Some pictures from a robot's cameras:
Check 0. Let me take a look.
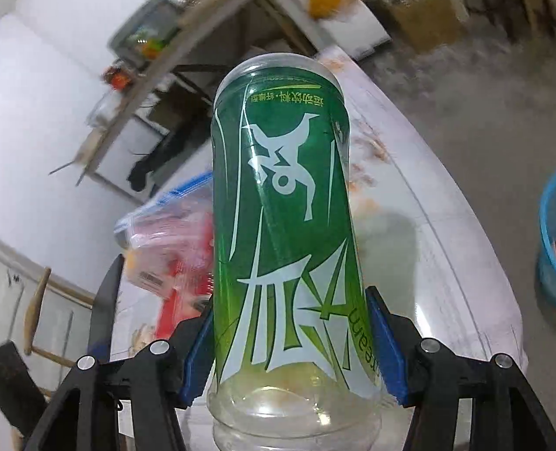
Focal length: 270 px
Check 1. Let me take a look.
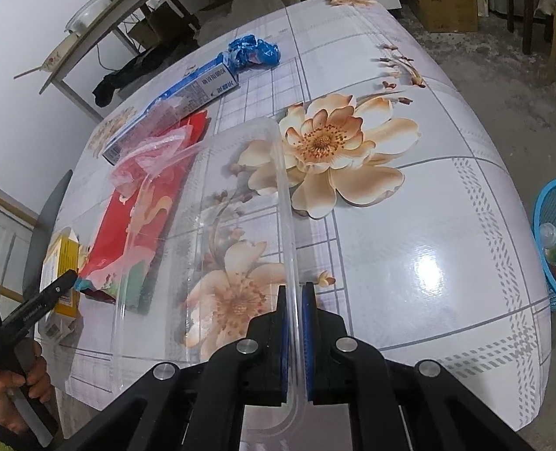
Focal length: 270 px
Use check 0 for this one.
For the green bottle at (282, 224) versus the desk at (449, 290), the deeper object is the desk.
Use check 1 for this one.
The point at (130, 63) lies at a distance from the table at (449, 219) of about 1372 millimeters.
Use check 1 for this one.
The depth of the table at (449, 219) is 123 millimeters.
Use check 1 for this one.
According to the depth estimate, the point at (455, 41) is 824 millimeters from the camera.
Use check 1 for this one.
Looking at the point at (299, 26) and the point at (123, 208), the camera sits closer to the point at (123, 208).
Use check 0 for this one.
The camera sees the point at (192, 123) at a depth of 1188 millimeters.
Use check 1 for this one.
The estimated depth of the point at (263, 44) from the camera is 262 millimeters.
